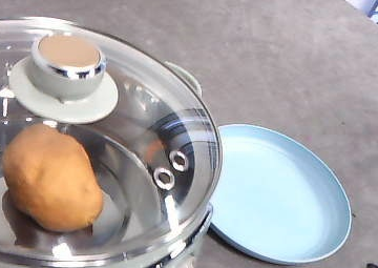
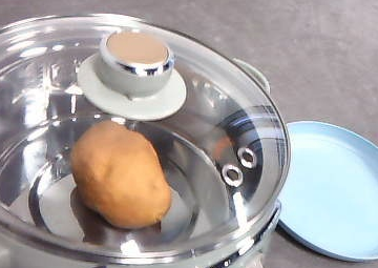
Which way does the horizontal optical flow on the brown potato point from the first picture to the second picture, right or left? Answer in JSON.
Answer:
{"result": "right"}
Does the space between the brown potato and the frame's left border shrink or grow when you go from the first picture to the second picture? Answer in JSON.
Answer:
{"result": "grow"}
